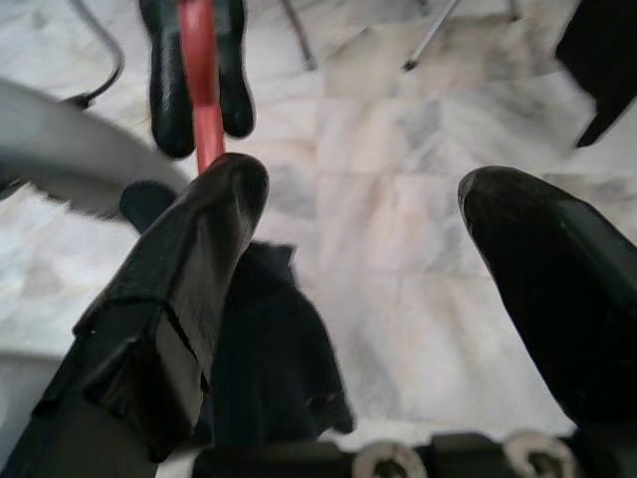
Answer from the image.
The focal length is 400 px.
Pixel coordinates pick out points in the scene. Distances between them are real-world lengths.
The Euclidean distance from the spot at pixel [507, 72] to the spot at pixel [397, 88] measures 0.284 m.
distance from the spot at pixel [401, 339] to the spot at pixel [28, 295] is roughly 0.882 m
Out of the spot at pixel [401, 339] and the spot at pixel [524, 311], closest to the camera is the spot at pixel [524, 311].
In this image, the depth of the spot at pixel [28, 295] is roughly 0.957 m.
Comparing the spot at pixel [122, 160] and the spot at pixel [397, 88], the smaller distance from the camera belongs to the spot at pixel [122, 160].
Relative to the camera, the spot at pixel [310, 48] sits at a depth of 1.103 m.
